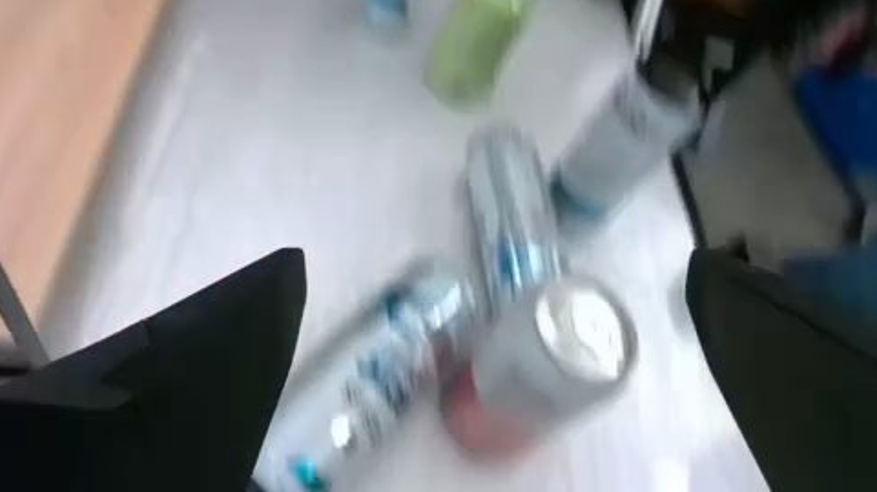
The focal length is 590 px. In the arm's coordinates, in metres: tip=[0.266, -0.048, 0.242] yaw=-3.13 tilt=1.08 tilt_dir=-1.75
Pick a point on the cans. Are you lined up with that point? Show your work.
Cans: pixel (571, 338)
Spot straight below the gripper: below the picture
Gap right in the picture ≈ 0.100 m
Gap up in the picture ≈ 0.058 m
Picture right, in the arm's axes = (cos(yaw), sin(yaw)) = (cos(-3.13), sin(-3.13)) = (-1.000, -0.012)
Picture up, in the arm's axes = (-sin(yaw), cos(yaw)) = (0.012, -1.000)
Move = gap right × picture right + gap up × picture up = 0.100 × (-1.000, -0.012) + 0.058 × (0.012, -1.000) = (-0.099, -0.059) m
New position = tip + move = (0.266, -0.048) + (-0.099, -0.059) = (0.167, -0.107) m
Distance to move = √((-0.099)² + (-0.059)²) = 0.115 m
Lined up (within 0.02 m)? 0.115 ≥ 0.02, so no
